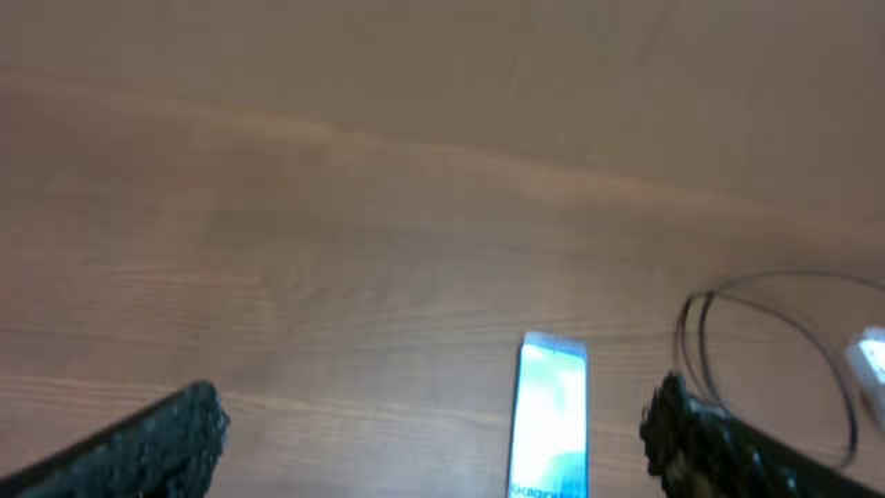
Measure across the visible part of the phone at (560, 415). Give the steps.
Physical span: about 7.7 cm
Opposite edges: (513, 415), (587, 415)
Span in pixels = 587 - 513 = 74 px
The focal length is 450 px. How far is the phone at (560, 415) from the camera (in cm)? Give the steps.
Depth = focal length * physical span / span in pixels = 450 * 7.7 / 74 = 46.8 cm
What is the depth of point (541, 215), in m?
0.605
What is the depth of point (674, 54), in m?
0.533
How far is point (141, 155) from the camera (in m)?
0.535
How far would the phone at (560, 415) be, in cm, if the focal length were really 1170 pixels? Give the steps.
Depth = focal length * physical span / span in pixels = 1170 * 7.7 / 74 = 121.7 cm
